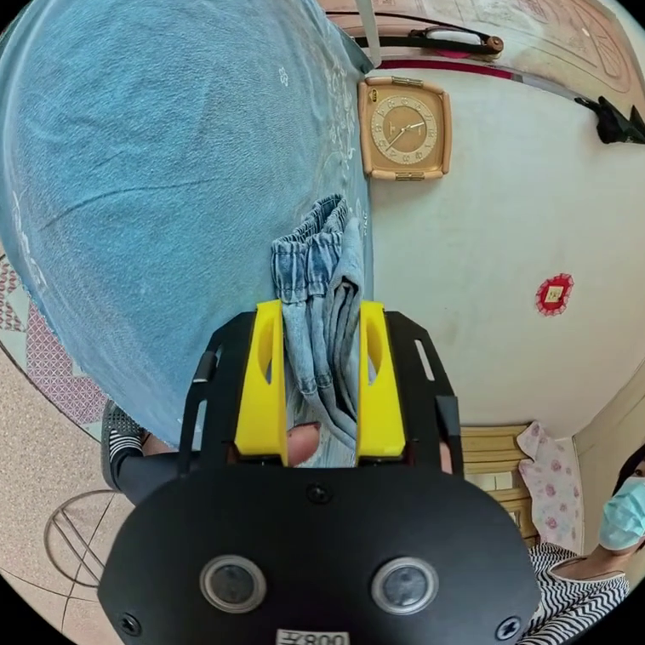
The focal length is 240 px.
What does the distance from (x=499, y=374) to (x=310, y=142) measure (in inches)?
73.68

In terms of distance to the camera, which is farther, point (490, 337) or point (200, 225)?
point (490, 337)

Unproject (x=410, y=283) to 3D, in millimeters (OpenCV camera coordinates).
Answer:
(467, -203, 1208)

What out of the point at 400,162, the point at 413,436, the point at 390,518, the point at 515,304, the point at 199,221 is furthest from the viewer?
the point at 515,304

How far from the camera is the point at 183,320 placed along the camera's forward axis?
0.402ft

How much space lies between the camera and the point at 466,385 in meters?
1.599

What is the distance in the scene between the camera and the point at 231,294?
0.150 meters

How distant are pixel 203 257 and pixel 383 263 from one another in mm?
1147

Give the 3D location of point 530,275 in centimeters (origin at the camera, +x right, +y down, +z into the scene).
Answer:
(110.0, -23.8, 96.5)

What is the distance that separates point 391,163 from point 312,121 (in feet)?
2.195

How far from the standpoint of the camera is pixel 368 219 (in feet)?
3.073

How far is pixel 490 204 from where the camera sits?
848 mm

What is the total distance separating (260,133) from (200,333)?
164 mm

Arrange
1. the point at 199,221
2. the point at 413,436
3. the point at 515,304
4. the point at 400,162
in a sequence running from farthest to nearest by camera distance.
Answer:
the point at 515,304 > the point at 400,162 > the point at 199,221 > the point at 413,436

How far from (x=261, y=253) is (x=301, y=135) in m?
0.182

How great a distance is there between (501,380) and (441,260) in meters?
1.135

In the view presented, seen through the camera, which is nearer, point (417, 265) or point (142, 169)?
point (142, 169)

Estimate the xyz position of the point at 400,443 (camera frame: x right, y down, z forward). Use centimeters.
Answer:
(2.3, 3.6, 6.5)

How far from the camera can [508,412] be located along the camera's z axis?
66.76 inches

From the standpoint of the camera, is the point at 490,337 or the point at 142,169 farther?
the point at 490,337

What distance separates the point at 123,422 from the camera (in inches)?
18.92

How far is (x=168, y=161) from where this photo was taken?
8.7 centimetres

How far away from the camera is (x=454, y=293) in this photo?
1174 millimetres
